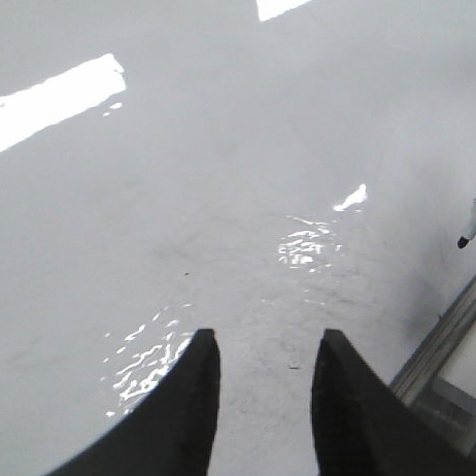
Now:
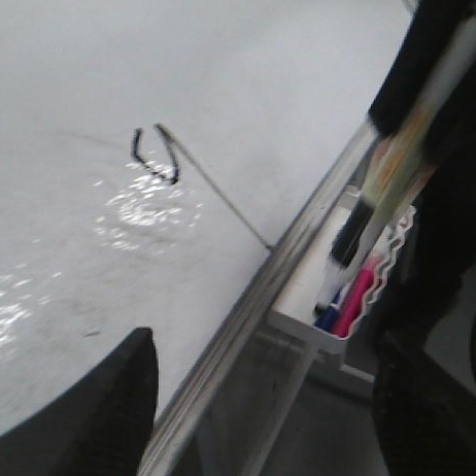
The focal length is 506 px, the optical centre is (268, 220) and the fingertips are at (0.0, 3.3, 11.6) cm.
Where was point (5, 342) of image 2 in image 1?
[238, 363]
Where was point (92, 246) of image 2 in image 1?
[294, 301]
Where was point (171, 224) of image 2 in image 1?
[352, 288]
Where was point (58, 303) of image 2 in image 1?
[271, 340]
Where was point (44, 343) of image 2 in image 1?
[263, 369]
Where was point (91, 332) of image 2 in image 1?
[293, 366]
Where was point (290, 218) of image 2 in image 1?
[457, 292]
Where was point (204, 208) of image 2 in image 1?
[378, 277]
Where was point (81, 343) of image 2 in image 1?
[287, 373]
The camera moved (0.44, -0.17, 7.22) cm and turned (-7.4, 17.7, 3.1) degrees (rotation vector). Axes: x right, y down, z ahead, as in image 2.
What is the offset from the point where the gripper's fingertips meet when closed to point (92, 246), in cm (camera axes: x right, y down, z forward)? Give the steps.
In image 1: (294, 301)
Lens distortion: small
With the camera's turn undone = (294, 301) rotated by (7.4, -17.7, -3.1) degrees = (138, 239)
Parallax in x = 138 - 92 = 46 px
Pixels from centre = 138 - 268 = -130 px
Depth = (focal length * move right - pixels from centre * move ahead) / parallax = (506 * 0.44 - (-130) * 7.22) / 46 = (222.64 - (-938.6)) / 46 = 1161.24 / 46 = 25.2 cm
Right of the camera = (x - centre x) * depth / focal length = (92 - 268) * 25.2 / 506 = -8.8 cm
Down from the camera = (y - centre y) * depth / focal length = (246 - 220) * 25.2 / 506 = 1.3 cm
From the fingertips = (right, down, depth) - fingertips = (-8.8, 1.3, 25.2) - (0.0, 3.3, 11.6) = (-8.8, -2.0, 13.6) cm
Between the fingers? no
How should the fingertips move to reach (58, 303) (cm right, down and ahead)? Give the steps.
In image 1: (271, 340)
Lens distortion: small
With the camera's turn undone = (271, 340) rotated by (7.4, -17.7, -3.1) degrees = (116, 280)
Parallax in x = 116 - 58 = 58 px
Pixels from centre = 116 - 268 = -152 px
Depth = (focal length * move right - pixels from centre * move ahead) / parallax = (506 * 0.44 - (-152) * 7.22) / 58 = (222.64 - (-1097.44)) / 58 = 1320.08 / 58 = 22.8 cm
Right of the camera = (x - centre x) * depth / focal length = (58 - 268) * 22.8 / 506 = -9.5 cm
Down from the camera = (y - centre y) * depth / focal length = (303 - 220) * 22.8 / 506 = 3.7 cm
From the fingertips = (right, down, depth) - fingertips = (-9.5, 3.7, 22.8) - (0.0, 3.3, 11.6) = (-9.5, 0.4, 11.2) cm
Between the fingers? no
